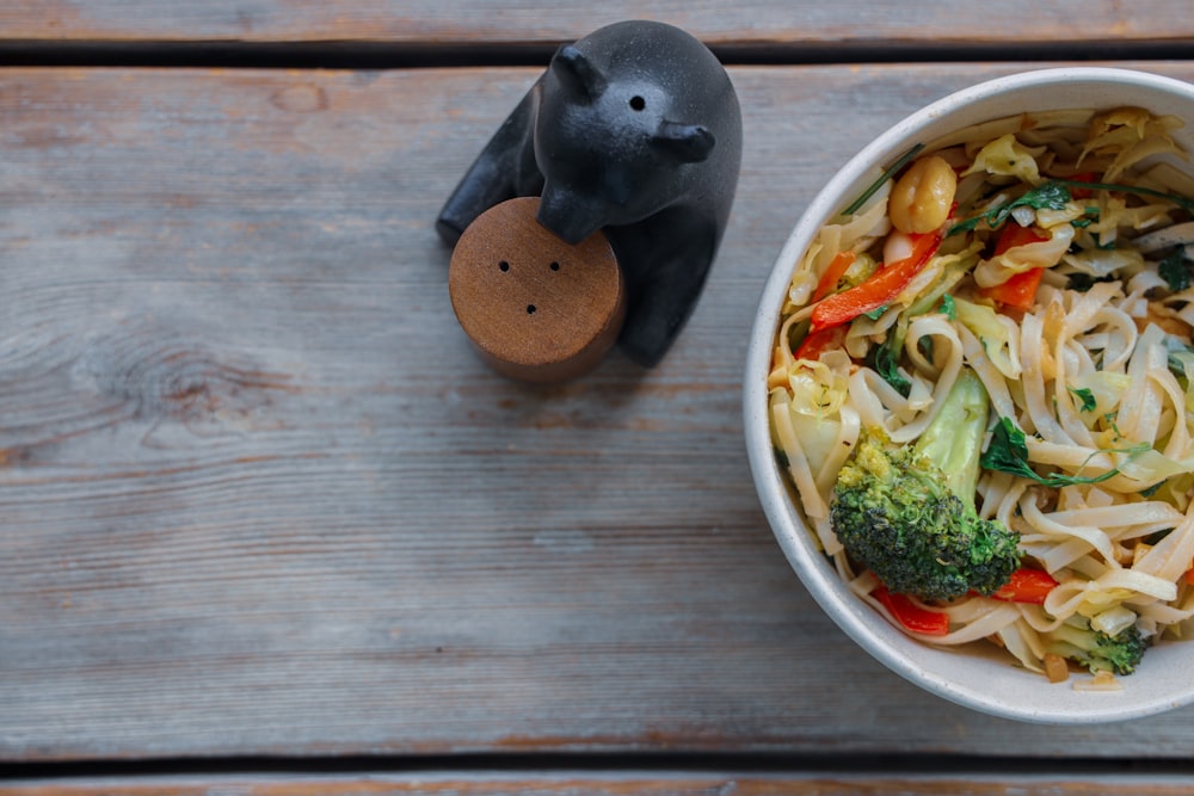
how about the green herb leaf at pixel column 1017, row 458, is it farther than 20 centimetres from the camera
yep
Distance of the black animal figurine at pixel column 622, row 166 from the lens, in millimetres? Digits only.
329
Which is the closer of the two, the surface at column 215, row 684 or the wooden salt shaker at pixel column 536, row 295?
wooden salt shaker at pixel column 536, row 295
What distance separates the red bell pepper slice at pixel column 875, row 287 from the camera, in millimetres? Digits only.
371
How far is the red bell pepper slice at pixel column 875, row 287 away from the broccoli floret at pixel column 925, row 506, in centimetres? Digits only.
5.8
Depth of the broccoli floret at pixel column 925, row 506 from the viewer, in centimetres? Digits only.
35.7
